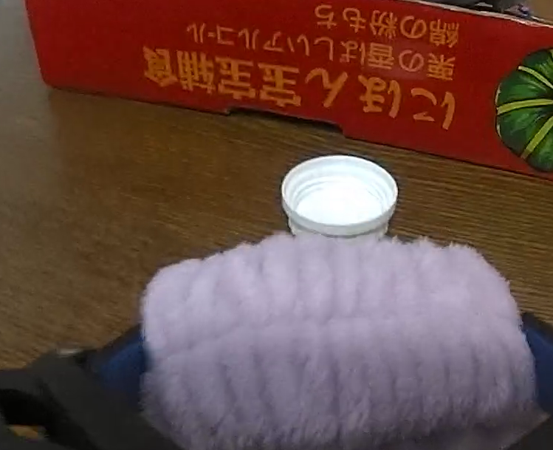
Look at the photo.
I'm trying to tell which is farther from the camera, the spot at <166, 96> or the spot at <300, 183>.
A. the spot at <166, 96> B. the spot at <300, 183>
A. the spot at <166, 96>

Work out how far the spot at <3, 251> is from the camera's viewpoint.
A. 20.2cm B. 38.7cm C. 74.3cm
A. 20.2cm

Please estimate how far the spot at <166, 96> lies from the spot at <365, 356>.
A. 13.7cm B. 20.8cm C. 31.6cm
B. 20.8cm

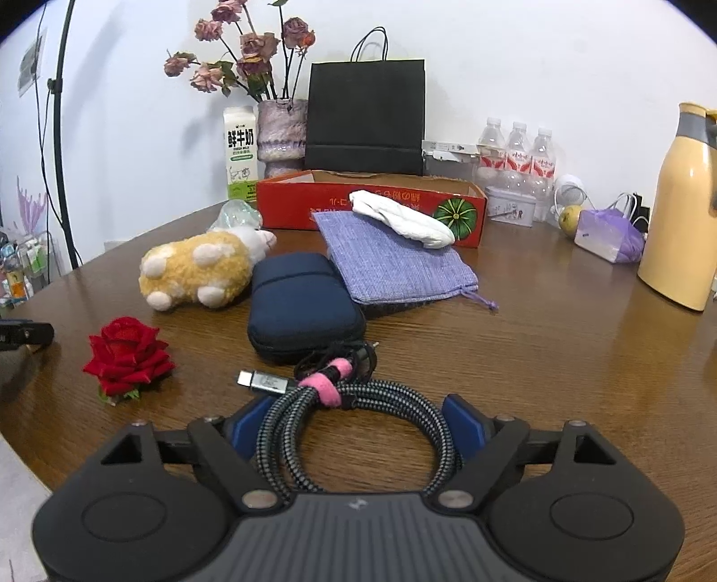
I'm trying to tell which is farther from the camera, the spot at <416, 464> or the spot at <516, 403>.
A. the spot at <516, 403> B. the spot at <416, 464>
A. the spot at <516, 403>

Work out how far the spot at <466, 383> is from the camera's viewpoint.
A. 19.3cm B. 5.7cm C. 12.9cm D. 8.6cm
A. 19.3cm

Please estimate how far the spot at <217, 143> lies from the spot at <466, 383>.
A. 94.5cm B. 24.4cm C. 12.4cm D. 48.0cm
A. 94.5cm

